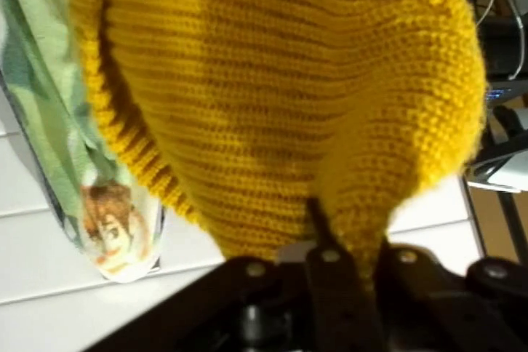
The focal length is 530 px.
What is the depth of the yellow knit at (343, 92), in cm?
16.5
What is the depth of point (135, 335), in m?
0.10
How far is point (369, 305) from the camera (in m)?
0.10
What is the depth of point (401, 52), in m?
0.15
